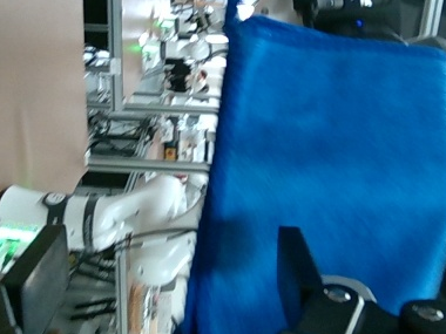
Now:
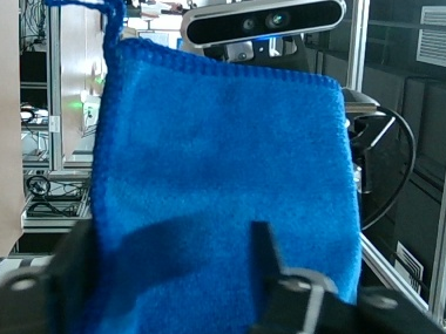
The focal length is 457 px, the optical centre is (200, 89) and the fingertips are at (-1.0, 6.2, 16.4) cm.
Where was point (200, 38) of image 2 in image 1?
out of view
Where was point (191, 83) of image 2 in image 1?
[305, 59]
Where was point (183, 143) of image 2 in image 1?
[298, 118]
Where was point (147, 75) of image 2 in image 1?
[265, 52]
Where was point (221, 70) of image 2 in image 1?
[333, 45]
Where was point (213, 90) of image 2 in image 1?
[325, 66]
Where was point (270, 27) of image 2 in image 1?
out of view
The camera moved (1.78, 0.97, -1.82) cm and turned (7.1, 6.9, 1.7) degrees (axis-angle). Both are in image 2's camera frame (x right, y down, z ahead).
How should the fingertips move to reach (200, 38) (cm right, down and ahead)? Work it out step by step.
Match in image 1: out of view, so can't triangulate
Estimated depth ≈ 29.7 cm
Right of the camera = (x - centre x) · depth / focal length = (200 - 200) · 29.7 / 457 = 0.0 cm
Down from the camera = (y - centre y) · depth / focal length = (38 - 89) · 29.7 / 457 = -3.3 cm
Offset = (right, down, depth) - fingertips = (0.0, -3.3, 29.7) - (-1.0, 6.2, 16.4) = (1.0, -9.5, 13.3) cm
Is that point where the fingertips would close? no
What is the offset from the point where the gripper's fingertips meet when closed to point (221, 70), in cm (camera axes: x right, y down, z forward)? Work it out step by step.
Match in image 1: (333, 45)
Lens distortion: small
With the camera's turn undone = (333, 45) rotated by (-7.1, -6.9, -1.7) degrees = (274, 99)
Disparity in x = 274 - 221 = 53 px
Pixels from centre = 274 - 200 = 74 px
Depth = (focal length · move right - pixels from centre · move ahead) / disparity = (457 · 1.78 - 74 · (-1.82)) / 53 = (813.46 - (-134.68)) / 53 = 948.14 / 53 = 17.9 cm
Right of the camera = (x - centre x) · depth / focal length = (221 - 200) · 17.9 / 457 = 0.8 cm
Down from the camera = (y - centre y) · depth / focal length = (70 - 89) · 17.9 / 457 = -0.7 cm
Offset = (right, down, depth) - fingertips = (0.8, -0.7, 17.9) - (-1.0, 6.2, 16.4) = (1.8, -6.9, 1.5) cm
Is that point where the fingertips would close? no
